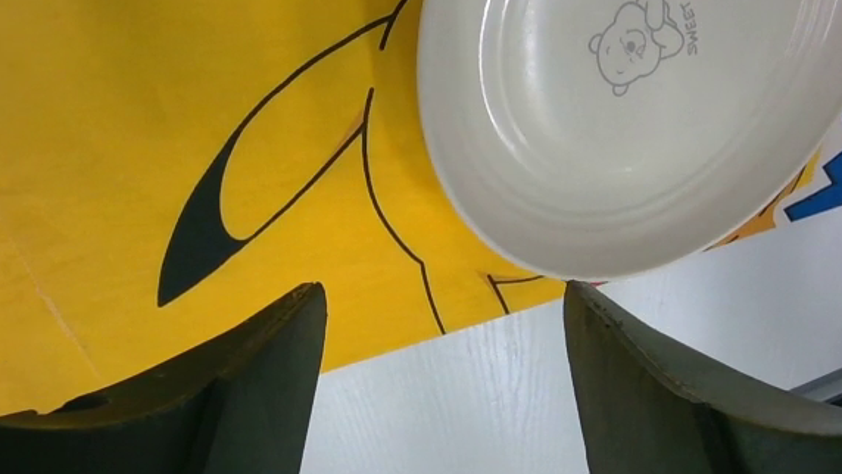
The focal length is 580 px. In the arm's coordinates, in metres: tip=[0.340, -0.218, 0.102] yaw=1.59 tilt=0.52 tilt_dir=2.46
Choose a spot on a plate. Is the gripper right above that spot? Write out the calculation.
Plate: at (645, 39)
Spot straight below the gripper: (368, 179)
Offset right in the picture ≈ 0.113 m
Offset up in the picture ≈ 0.046 m
Picture right, in the arm's axes = (cos(yaw), sin(yaw)) = (cos(1.59), sin(1.59)) = (-0.019, 1.000)
Picture up, in the arm's axes = (-sin(yaw), cos(yaw)) = (-1.000, -0.019)
Move = offset right * picture right + offset up * picture up = 0.113 * (-0.019, 1.000) + 0.046 * (-1.000, -0.019) = (-0.048, 0.112) m
Goal = tip + move = (0.340, -0.218) + (-0.048, 0.112) = (0.292, -0.106) m
Length of the move = sqrt((-0.048)^2 + 0.112^2) = 0.122 m
Lined up (within 0.02 m)? 0.122 >= 0.02, so no
